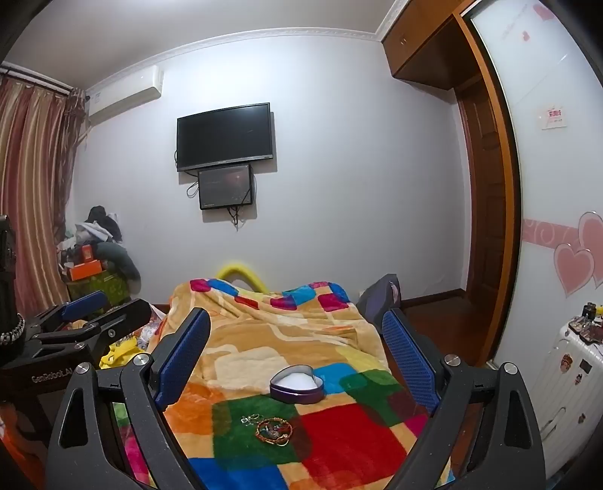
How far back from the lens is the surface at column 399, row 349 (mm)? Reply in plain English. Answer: Maybe 102 mm.
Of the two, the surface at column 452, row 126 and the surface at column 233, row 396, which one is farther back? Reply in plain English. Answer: The surface at column 452, row 126 lies farther out.
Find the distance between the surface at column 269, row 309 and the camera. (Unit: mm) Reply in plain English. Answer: 949 mm from the camera.
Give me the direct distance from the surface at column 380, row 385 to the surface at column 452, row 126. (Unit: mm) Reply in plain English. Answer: Close to 2250 mm.
